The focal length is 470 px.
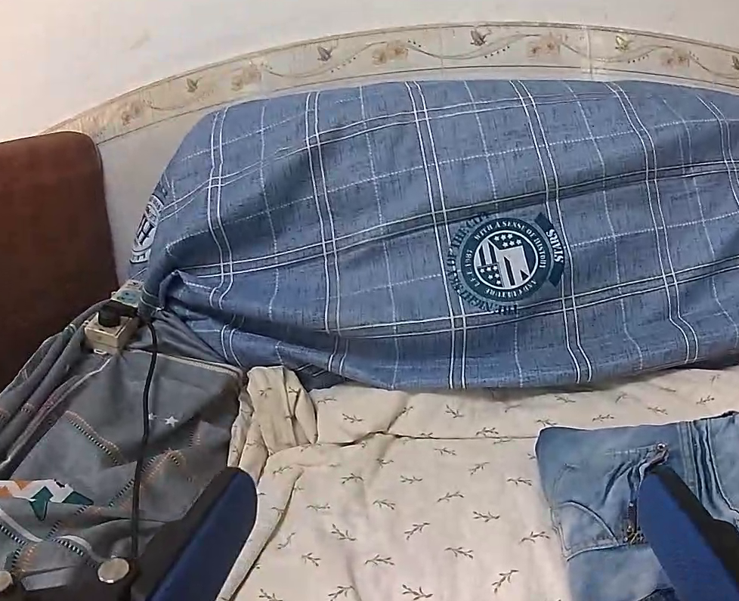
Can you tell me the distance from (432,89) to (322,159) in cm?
19.7

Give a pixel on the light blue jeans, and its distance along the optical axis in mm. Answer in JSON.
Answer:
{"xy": [620, 501], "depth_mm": 308}

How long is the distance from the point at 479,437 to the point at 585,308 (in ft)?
0.758

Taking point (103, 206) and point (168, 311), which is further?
point (103, 206)

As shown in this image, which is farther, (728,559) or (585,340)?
(585,340)

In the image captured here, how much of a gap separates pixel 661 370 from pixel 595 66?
62.8 centimetres

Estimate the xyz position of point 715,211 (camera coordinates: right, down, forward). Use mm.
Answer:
(505, -147, 541)

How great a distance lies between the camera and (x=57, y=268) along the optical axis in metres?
0.824

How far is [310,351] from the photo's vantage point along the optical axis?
1.970 feet

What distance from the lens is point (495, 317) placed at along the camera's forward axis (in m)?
0.580

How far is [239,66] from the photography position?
86.7 centimetres

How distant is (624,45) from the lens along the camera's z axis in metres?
0.742

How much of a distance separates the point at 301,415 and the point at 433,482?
0.192m

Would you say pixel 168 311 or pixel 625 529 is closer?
pixel 625 529

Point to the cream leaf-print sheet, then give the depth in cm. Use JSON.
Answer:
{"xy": [416, 577], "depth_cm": 34.1}

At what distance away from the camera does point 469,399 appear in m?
0.566

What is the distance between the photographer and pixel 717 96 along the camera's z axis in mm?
566

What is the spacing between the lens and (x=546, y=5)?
747 millimetres

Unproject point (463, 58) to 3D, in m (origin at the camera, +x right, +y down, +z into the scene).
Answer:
(0.165, -0.477, 0.807)
